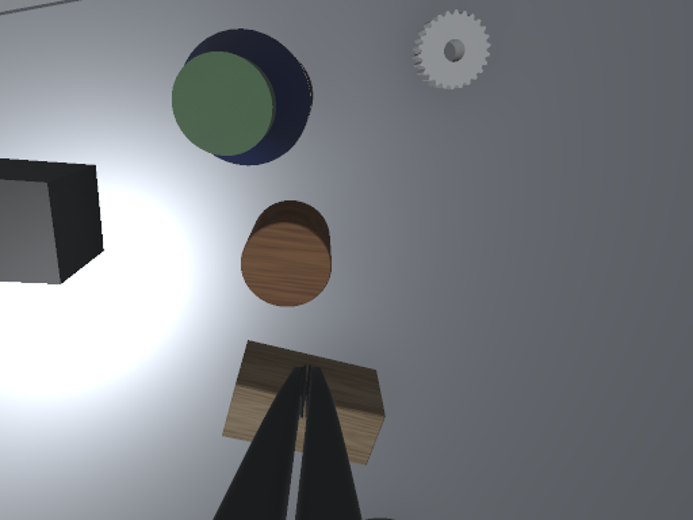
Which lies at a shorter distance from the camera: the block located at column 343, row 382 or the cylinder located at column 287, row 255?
The nearer to the camera, of the block located at column 343, row 382 and the cylinder located at column 287, row 255, is the cylinder.
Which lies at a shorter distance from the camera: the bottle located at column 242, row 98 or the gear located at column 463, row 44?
The nearer to the camera, of the bottle located at column 242, row 98 and the gear located at column 463, row 44, is the bottle.
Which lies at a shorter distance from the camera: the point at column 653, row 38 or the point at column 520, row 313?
The nearer to the camera, of the point at column 653, row 38 and the point at column 520, row 313, is the point at column 653, row 38.
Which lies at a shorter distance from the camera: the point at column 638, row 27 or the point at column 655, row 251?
The nearer to the camera, of the point at column 638, row 27 and the point at column 655, row 251, is the point at column 638, row 27.
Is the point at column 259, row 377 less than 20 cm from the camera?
no
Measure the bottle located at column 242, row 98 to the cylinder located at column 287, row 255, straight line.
Taking depth into account, the bottle located at column 242, row 98 and the cylinder located at column 287, row 255 are 13.1 cm apart.
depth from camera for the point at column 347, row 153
The camera is separated from the point at column 347, row 153 by 30.2 cm.
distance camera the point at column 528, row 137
The depth of the point at column 528, row 137 is 30.4 cm.
